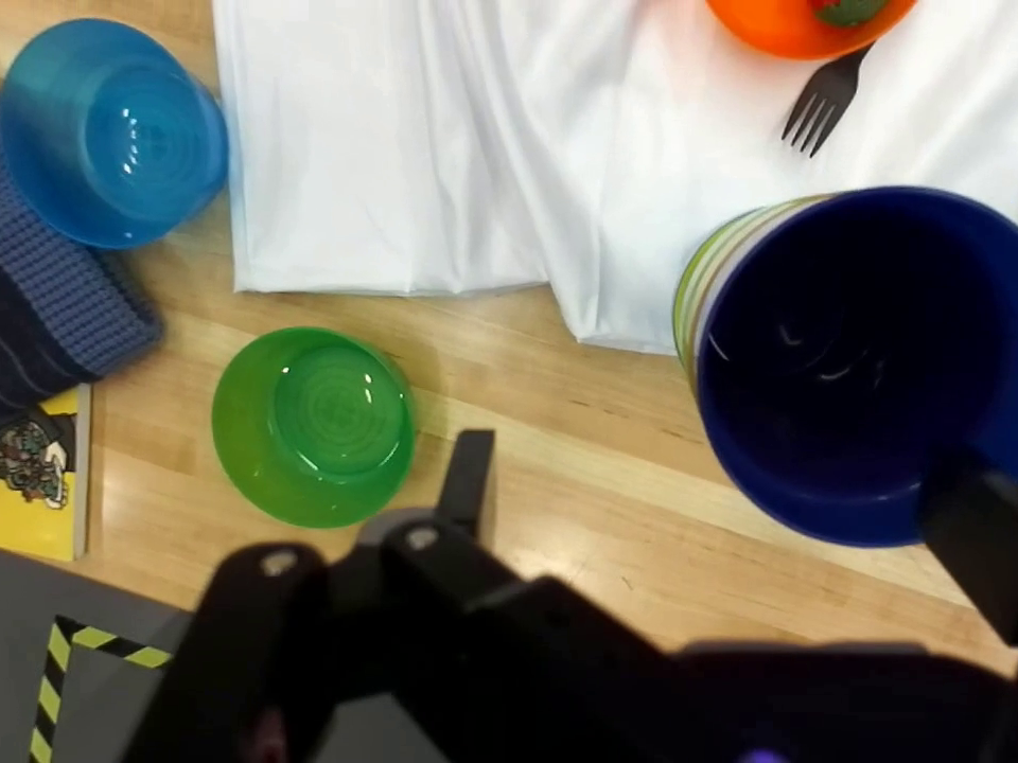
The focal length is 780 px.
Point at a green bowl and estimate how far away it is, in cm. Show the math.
Position in the image: (312, 409)
Endpoints: (313, 327), (313, 527)
Apparent size = 527 − 327 = 200 px
Physical size ≈ 11.9 cm
Depth = focal length × physical size ÷ apparent size = 780 × 11.9 ÷ 200 = 46.4 cm
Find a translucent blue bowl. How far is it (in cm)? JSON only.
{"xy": [109, 118], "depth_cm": 46.0}
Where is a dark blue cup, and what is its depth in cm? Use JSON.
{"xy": [915, 358], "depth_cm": 26.4}
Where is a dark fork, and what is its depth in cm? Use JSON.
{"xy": [830, 88], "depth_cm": 41.8}
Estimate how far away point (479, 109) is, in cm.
42.7
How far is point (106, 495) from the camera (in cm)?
51.7
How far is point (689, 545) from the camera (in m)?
0.490
